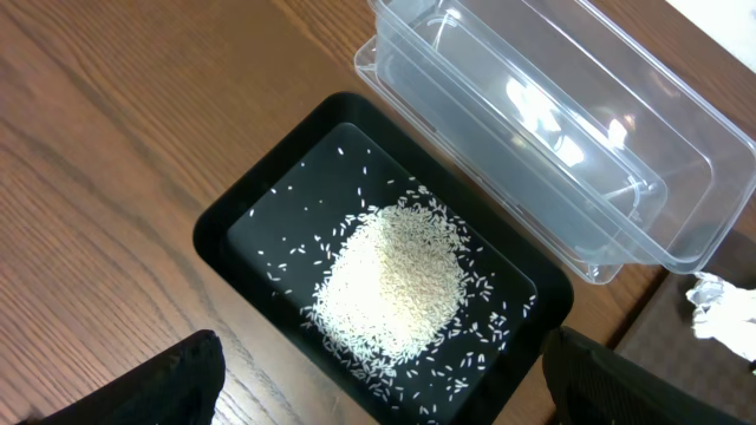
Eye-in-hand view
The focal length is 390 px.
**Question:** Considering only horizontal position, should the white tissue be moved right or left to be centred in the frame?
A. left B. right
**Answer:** A. left

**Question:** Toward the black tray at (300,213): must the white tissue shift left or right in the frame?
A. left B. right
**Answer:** A. left

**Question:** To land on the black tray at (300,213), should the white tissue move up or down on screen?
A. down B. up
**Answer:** B. up

